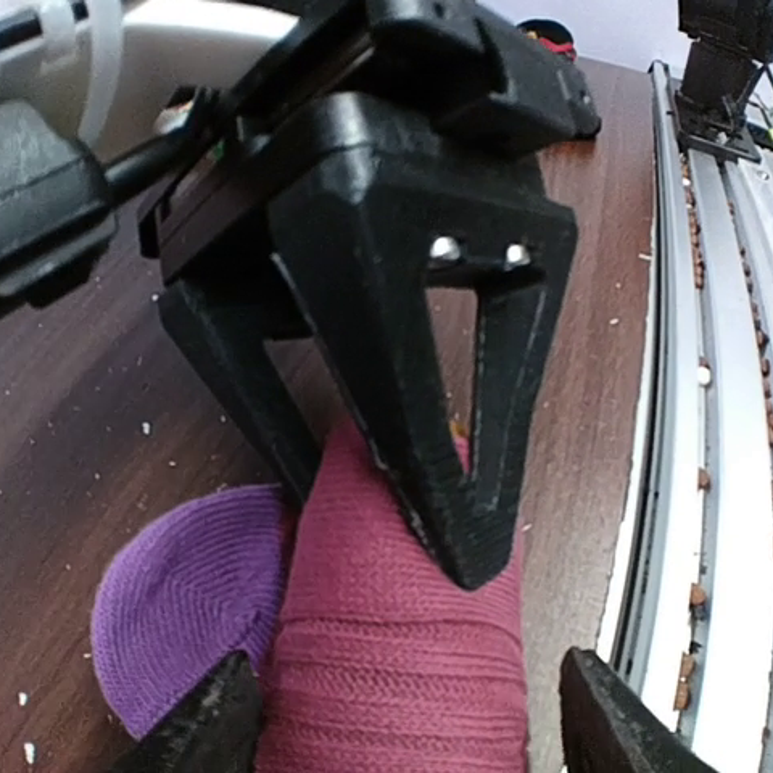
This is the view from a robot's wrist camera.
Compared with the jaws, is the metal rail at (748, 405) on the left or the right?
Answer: Easy: right.
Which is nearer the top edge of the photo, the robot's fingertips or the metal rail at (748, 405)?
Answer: The metal rail at (748, 405) is closer to the top edge than the robot's fingertips.
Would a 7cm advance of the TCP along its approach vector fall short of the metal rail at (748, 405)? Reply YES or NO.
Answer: YES
